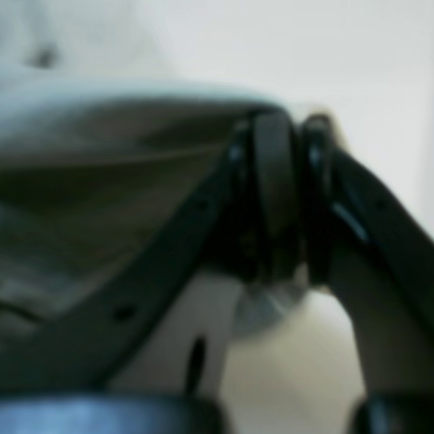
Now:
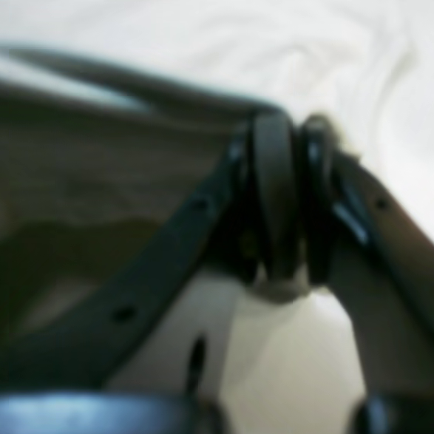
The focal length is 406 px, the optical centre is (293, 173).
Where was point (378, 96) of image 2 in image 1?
[418, 169]
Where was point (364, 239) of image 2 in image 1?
on the gripper
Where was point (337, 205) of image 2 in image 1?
on the gripper
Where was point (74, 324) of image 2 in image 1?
on the gripper
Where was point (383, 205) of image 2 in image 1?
on the gripper
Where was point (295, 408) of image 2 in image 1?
out of view
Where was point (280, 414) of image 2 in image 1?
out of view
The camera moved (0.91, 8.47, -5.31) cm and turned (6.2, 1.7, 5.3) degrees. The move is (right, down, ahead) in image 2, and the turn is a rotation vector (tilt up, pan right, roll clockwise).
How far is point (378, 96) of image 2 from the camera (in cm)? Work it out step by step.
In image 1: (418, 169)
Lens distortion: small
With the camera's turn undone = (418, 169) rotated by (-6.2, -1.7, -5.3) degrees = (406, 202)
Parallax in y = 202 − 96 = 106 px
Pixels from centre = 202 − 173 = 29 px
Depth = (focal length × move down − pixels from centre × move ahead) ÷ parallax = (406 × 8.47 − 29 × (-5.31)) ÷ 106 = (3438.82 − (-153.99)) ÷ 106 = 3592.81 ÷ 106 = 33.9 cm
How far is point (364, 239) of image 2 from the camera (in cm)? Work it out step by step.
In image 1: it moves with the camera, so can't triangulate
Depth by eye ≈ 7.5 cm
